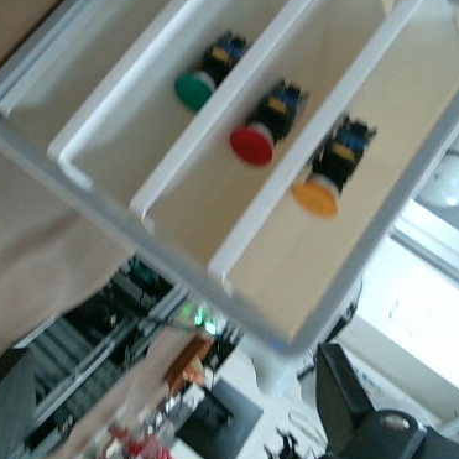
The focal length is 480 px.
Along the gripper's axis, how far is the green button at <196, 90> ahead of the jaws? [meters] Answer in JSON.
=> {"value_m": 0.248}
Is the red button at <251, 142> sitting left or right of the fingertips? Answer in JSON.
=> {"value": "right"}
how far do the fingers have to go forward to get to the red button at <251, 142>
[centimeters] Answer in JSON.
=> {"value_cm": 23.2}
